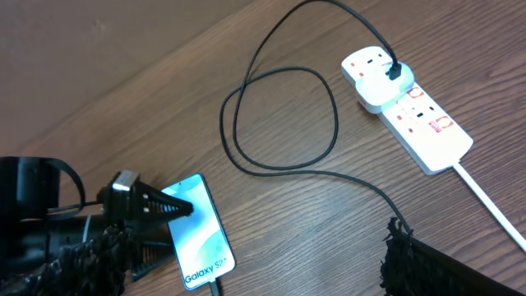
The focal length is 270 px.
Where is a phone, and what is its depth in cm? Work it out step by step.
Position in the image: (203, 250)
Opposite edges: (176, 183), (212, 280)
Span in pixels = sqrt((212 - 176)^2 + (280 - 183)^2) = 103 px
Actual span ≈ 16.1 cm
Distance = focal length * actual span / span in pixels = 270 * 16.1 / 103 = 42.2 cm
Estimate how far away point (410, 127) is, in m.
0.345
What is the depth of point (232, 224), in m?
0.399
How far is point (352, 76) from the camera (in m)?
0.395
